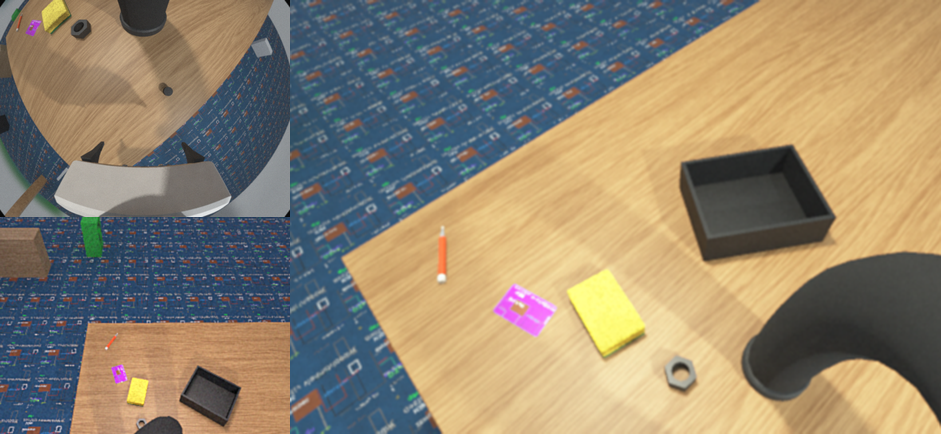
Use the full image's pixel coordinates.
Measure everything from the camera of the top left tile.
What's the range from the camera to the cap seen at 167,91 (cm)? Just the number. 18.7
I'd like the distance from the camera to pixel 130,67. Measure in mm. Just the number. 189
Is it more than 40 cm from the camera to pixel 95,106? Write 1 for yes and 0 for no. 0
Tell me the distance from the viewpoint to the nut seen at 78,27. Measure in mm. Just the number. 159
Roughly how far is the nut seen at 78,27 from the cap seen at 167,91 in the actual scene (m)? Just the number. 0.234
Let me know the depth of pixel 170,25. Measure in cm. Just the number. 17.4
